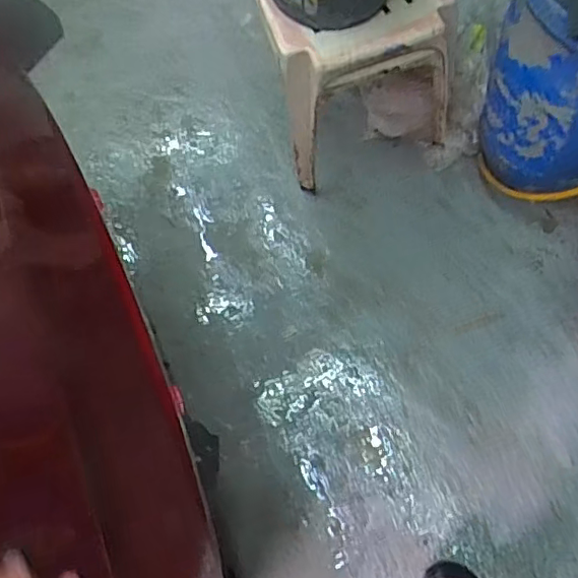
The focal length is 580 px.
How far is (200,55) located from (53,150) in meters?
1.216

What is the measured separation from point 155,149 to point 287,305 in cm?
61.7

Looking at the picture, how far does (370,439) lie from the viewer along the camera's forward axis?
4.288ft

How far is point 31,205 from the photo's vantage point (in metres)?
0.698

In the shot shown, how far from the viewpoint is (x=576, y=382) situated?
4.296ft

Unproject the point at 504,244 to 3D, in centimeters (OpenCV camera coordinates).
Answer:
(56.3, -11.7, 146.9)

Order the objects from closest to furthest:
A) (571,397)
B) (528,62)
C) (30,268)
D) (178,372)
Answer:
(30,268) < (528,62) < (571,397) < (178,372)

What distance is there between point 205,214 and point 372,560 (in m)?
0.927

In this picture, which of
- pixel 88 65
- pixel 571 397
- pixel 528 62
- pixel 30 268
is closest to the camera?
pixel 30 268

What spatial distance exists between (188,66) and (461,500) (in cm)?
147.8

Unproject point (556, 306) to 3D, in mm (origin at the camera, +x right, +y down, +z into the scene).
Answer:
(665, 43, 1386)

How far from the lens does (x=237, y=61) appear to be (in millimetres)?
1817

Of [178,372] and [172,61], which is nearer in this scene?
[178,372]

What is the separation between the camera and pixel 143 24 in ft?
6.216

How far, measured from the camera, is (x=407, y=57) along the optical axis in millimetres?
1209

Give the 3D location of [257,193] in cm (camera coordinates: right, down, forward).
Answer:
(-8.3, -25.8, 157.8)

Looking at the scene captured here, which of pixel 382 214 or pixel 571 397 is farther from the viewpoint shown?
pixel 382 214

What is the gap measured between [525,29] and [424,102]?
368 mm

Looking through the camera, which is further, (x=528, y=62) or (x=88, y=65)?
(x=88, y=65)

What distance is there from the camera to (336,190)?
1546 mm

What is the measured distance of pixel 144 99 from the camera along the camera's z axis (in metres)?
1.787

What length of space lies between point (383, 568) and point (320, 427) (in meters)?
0.330

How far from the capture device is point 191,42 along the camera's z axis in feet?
6.135
